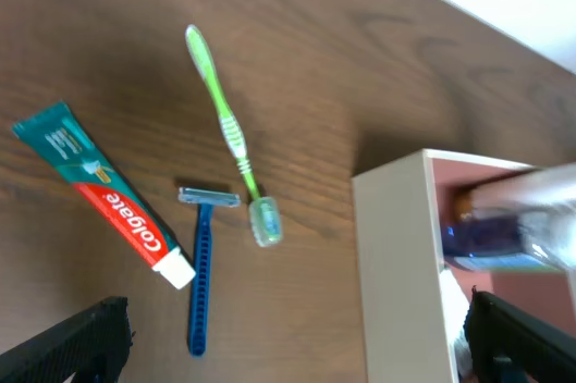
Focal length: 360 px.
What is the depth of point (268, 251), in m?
0.284
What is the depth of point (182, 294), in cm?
24.6
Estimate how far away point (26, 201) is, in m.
0.217
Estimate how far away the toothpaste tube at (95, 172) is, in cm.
23.1
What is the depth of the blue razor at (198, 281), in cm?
24.3
